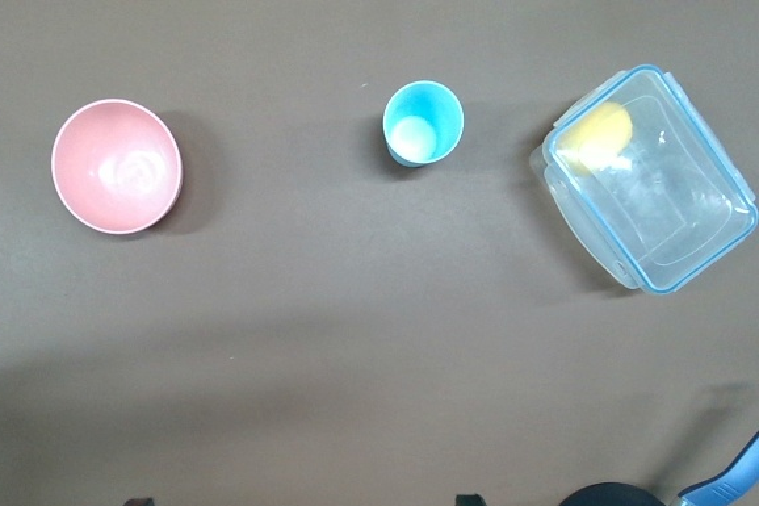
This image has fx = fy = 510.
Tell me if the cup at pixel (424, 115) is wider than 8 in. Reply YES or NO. NO.
